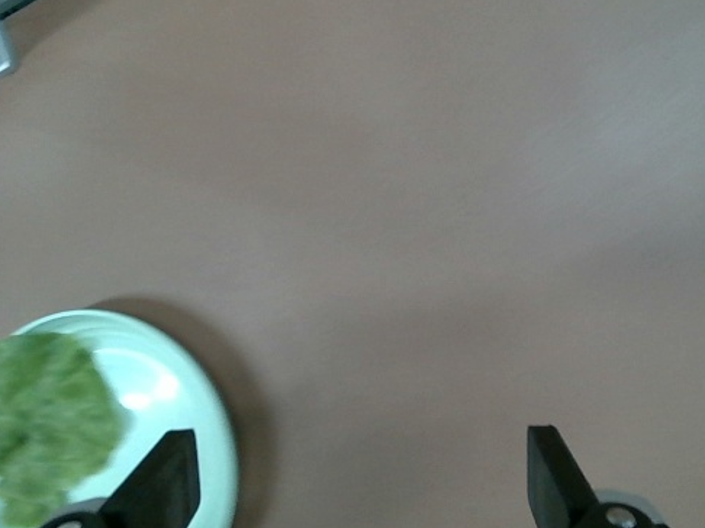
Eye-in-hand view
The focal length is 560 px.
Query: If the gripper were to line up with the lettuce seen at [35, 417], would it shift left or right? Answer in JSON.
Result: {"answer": "left"}
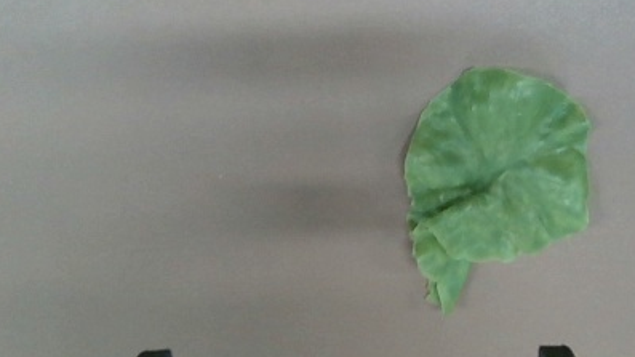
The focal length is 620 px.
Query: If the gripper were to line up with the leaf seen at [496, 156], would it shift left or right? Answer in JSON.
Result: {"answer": "right"}
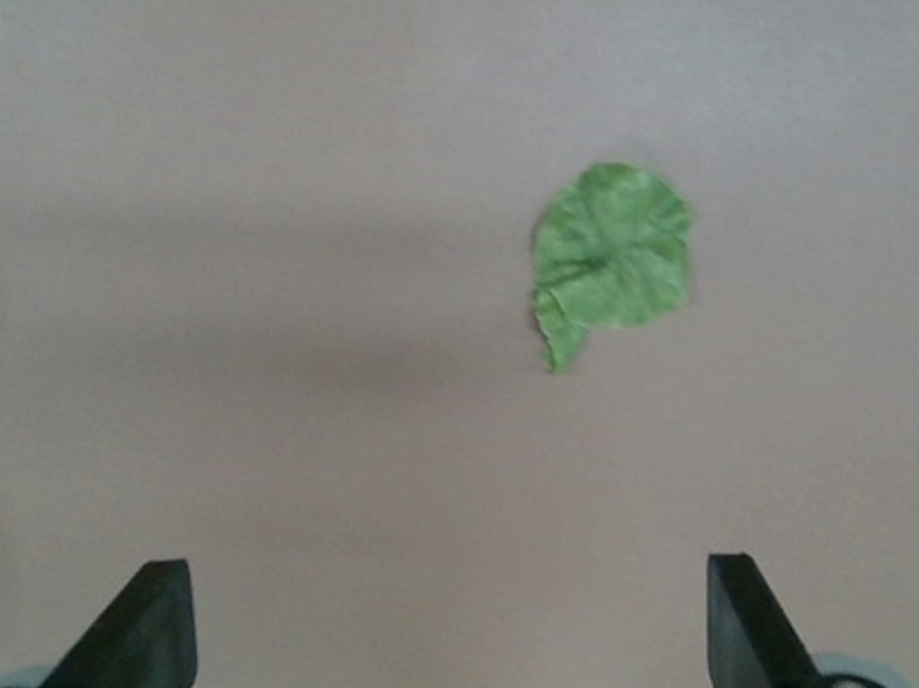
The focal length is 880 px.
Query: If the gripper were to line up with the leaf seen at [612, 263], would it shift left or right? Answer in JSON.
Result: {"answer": "right"}
